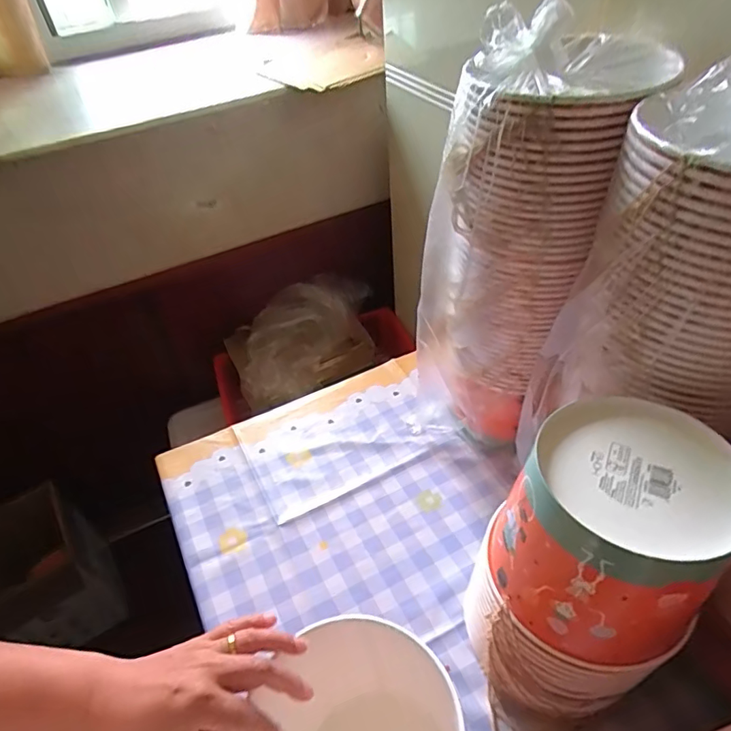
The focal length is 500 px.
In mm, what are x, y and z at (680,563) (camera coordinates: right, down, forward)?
(178, 113, 285)

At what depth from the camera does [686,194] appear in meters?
0.32

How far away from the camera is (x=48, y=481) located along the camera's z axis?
1182mm

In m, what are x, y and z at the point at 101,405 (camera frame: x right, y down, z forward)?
(-0.634, 0.097, 1.175)

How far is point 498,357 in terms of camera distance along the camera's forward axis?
0.57 meters

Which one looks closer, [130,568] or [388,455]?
[388,455]

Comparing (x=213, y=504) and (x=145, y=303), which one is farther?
(x=145, y=303)

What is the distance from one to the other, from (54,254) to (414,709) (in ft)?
3.45

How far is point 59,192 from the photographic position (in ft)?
2.92

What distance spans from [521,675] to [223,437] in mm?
488

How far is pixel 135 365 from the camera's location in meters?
1.16

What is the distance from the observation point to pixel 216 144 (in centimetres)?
94.0

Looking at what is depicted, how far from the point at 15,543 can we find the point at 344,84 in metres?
1.32

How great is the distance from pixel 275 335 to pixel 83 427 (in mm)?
551

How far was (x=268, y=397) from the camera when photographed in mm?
973

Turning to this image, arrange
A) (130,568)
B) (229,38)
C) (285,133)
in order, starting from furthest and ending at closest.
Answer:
(229,38)
(130,568)
(285,133)

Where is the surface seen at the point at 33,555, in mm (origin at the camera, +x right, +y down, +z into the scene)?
(-841, 483, 1214)

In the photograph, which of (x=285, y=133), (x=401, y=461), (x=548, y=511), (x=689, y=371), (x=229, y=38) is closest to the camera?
(x=548, y=511)

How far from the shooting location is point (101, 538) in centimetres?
132.2

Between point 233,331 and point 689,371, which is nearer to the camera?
point 689,371

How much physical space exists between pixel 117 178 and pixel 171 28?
2.734ft

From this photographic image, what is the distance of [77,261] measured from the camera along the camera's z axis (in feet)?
3.53

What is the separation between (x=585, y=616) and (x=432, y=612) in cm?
24.2
